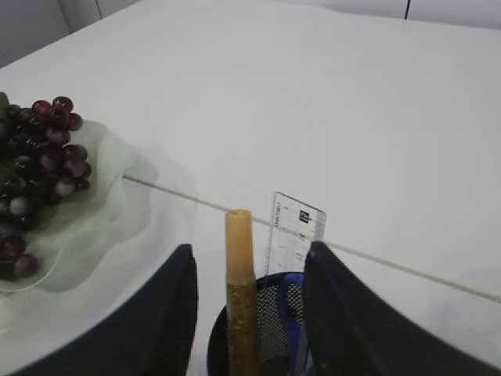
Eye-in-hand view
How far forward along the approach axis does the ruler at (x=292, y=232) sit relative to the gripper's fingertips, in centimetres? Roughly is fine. Approx. 6 cm
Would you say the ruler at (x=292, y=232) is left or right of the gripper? Right
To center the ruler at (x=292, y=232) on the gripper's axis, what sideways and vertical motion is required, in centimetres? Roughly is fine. Right 2 cm, down 3 cm
